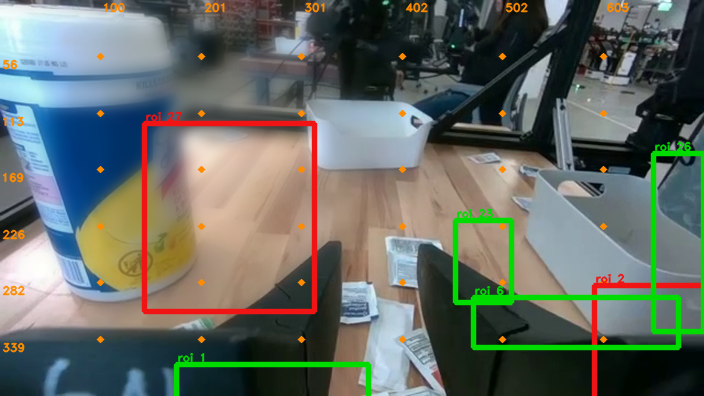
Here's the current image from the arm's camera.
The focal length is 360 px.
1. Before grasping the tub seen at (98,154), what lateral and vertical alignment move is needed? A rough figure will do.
left 0.18 m, up 0.00 m
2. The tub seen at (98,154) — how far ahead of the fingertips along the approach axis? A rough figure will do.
0.14 m
